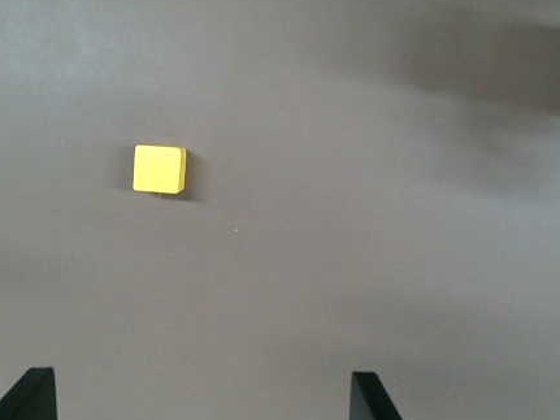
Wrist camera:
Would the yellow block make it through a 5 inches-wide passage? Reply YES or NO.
YES
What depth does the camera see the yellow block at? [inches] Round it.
21
